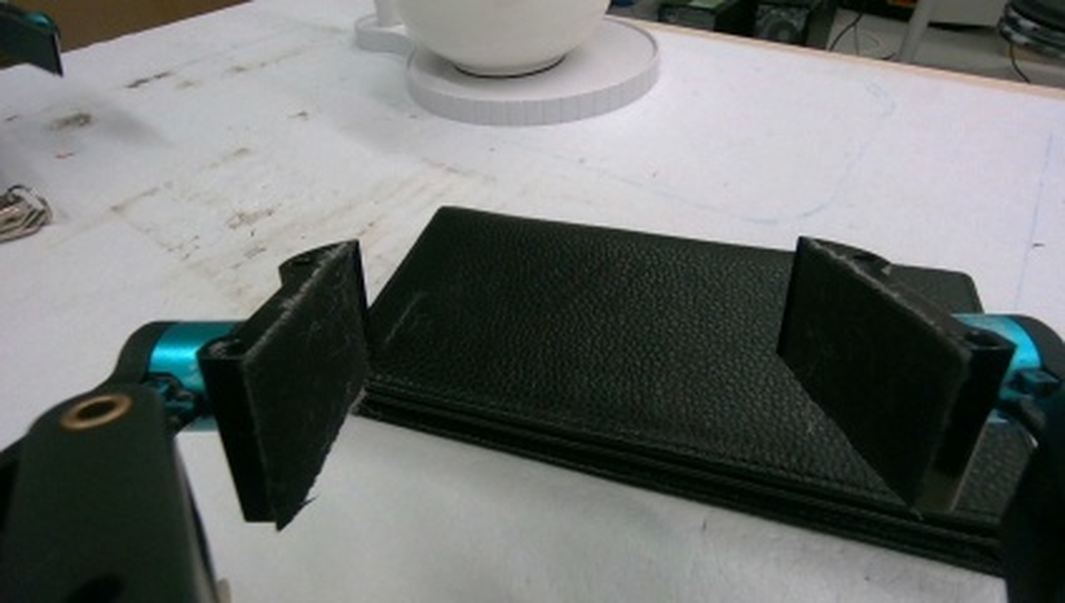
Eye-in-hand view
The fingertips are 57 millimetres off the table.
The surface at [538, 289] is 18 millimetres above the table.
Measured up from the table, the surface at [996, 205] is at 0 millimetres.
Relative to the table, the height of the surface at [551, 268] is 19 millimetres.
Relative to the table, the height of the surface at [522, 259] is 19 millimetres.
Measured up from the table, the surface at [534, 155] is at 0 millimetres.
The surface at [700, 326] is 19 millimetres above the table.
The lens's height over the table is 139 millimetres.
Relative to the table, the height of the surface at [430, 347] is 17 millimetres.
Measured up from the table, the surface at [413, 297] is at 18 millimetres.
